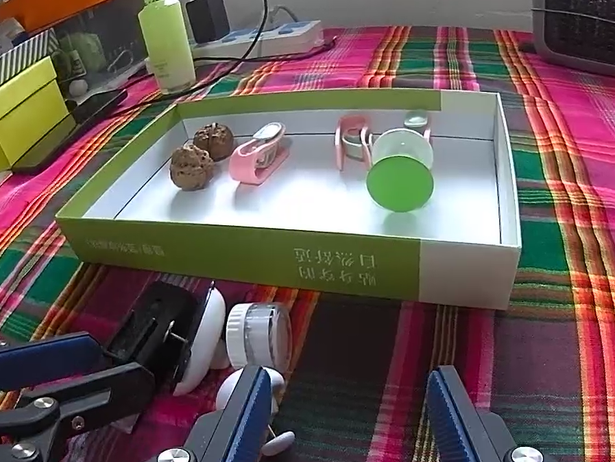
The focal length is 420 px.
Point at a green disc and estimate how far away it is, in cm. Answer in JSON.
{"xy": [400, 183], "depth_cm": 20.7}
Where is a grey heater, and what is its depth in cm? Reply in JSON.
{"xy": [586, 4], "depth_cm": 31.1}
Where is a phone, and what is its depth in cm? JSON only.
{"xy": [99, 106], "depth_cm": 41.2}
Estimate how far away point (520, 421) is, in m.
0.135
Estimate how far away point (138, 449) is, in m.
0.141
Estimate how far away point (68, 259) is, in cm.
23.4
